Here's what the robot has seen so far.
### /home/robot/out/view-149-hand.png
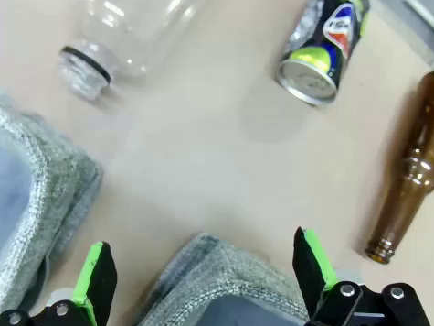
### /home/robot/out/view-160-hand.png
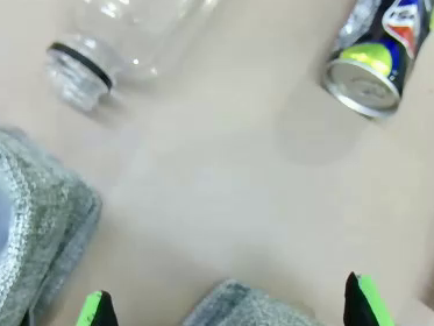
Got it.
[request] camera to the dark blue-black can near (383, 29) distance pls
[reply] 9.4 inches.
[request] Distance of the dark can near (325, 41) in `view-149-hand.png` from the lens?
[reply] Maybe 9.3 inches.
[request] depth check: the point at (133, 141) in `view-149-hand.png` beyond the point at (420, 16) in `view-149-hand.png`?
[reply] No
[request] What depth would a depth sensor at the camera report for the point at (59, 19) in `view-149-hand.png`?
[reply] Approximately 9.6 inches.
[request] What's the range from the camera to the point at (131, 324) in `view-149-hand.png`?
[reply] Maybe 9.2 inches.
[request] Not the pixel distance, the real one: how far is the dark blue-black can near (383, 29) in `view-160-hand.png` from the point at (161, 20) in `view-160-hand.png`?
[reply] ~5.6 inches
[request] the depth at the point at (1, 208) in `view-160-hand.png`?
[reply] Depth: 9.0 inches.
